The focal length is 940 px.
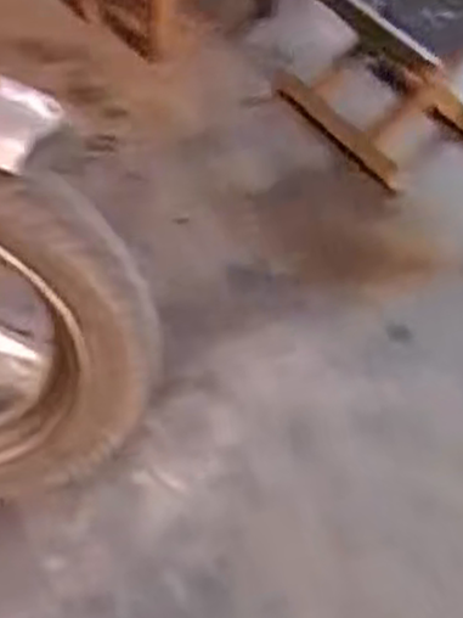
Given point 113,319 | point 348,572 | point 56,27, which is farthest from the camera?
point 56,27

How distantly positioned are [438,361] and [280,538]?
29.6cm

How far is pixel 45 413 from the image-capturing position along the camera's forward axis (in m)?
0.793

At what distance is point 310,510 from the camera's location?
0.918 m

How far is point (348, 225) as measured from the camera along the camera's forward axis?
1.189m

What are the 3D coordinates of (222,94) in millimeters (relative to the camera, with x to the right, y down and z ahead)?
(-12, -305, 1326)

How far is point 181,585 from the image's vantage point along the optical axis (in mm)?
840

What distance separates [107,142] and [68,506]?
2.116ft

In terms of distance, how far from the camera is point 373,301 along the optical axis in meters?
1.113

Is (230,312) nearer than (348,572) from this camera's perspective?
No

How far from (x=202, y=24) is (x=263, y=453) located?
2.681 ft

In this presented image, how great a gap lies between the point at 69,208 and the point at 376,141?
2.428 ft

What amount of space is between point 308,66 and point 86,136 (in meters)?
0.349

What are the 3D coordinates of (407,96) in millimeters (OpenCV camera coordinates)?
(244, -294, 1305)

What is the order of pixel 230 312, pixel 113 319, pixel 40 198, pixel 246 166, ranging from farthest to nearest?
pixel 246 166 → pixel 230 312 → pixel 113 319 → pixel 40 198

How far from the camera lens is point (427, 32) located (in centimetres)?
129.5

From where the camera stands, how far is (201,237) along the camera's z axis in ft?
3.795

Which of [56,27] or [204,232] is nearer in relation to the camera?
[204,232]

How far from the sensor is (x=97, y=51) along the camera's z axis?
140.7cm

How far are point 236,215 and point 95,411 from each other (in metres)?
0.482

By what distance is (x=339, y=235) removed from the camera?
46.18 inches

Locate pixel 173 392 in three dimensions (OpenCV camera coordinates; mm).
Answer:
(-61, 87, 984)

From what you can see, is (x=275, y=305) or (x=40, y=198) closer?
(x=40, y=198)
